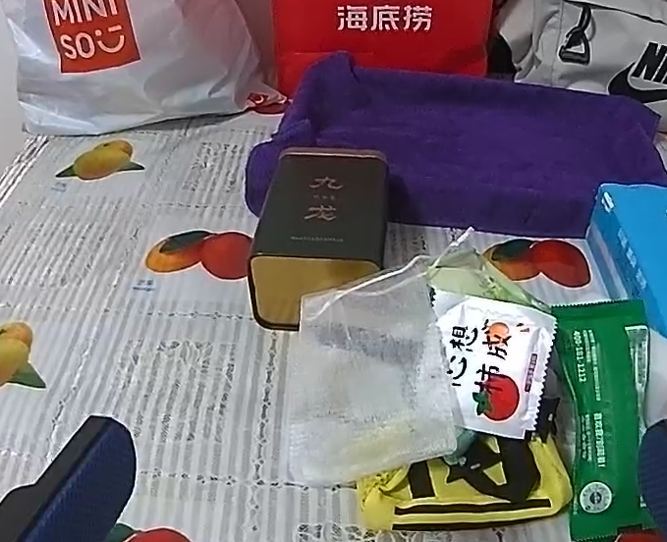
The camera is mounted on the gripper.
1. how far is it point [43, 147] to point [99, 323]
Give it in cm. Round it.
28 cm.
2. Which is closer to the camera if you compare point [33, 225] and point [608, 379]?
Point [608, 379].
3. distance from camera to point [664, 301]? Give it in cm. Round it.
32 cm.
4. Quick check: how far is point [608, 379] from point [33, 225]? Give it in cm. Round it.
45 cm.
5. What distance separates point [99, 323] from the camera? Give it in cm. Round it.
39 cm.
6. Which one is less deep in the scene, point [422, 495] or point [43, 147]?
Point [422, 495].
